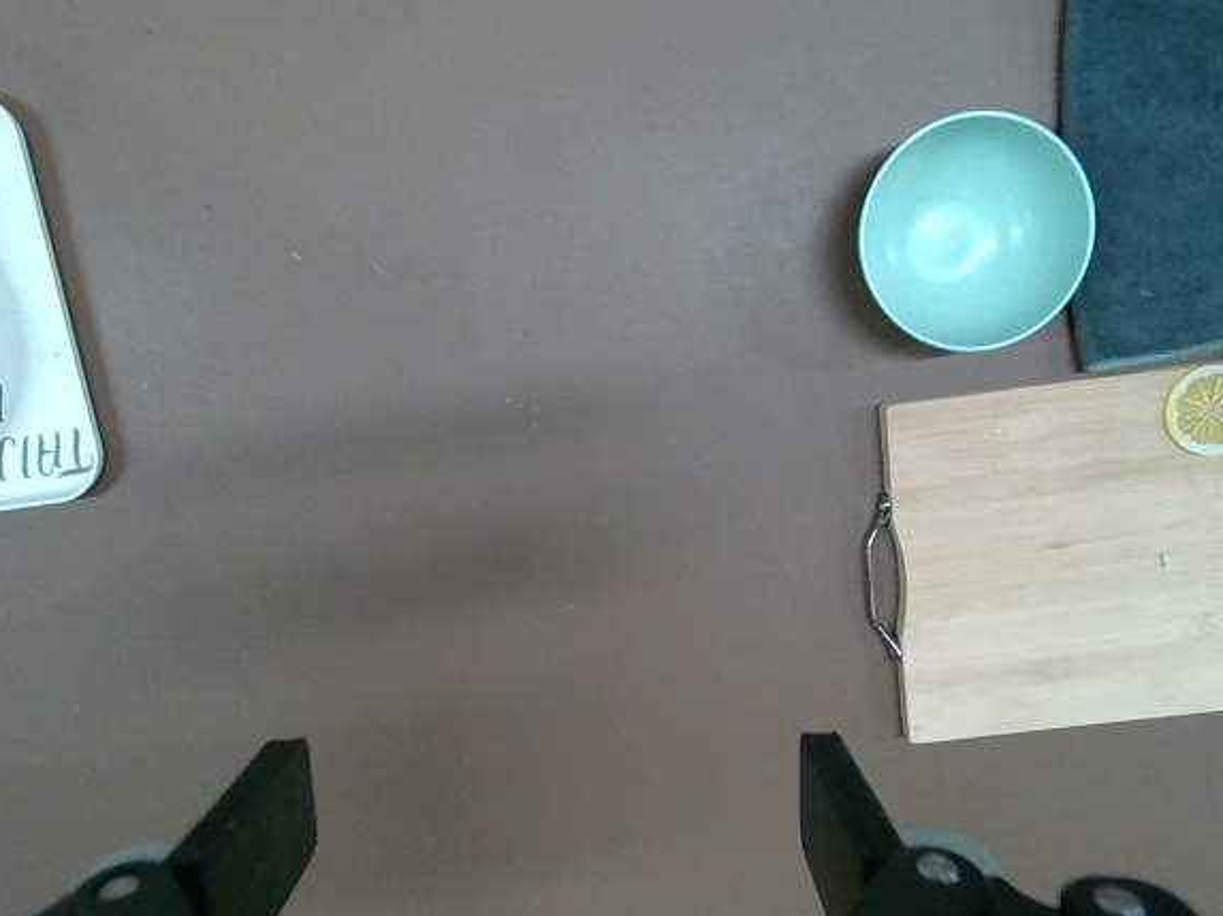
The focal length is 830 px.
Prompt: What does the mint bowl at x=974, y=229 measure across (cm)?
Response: 13.1 cm.

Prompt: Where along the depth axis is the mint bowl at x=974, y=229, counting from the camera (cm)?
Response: 50.6 cm.

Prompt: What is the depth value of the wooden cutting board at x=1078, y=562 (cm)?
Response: 54.0 cm.

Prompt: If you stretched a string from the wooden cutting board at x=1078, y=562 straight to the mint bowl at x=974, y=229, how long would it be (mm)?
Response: 229 mm.

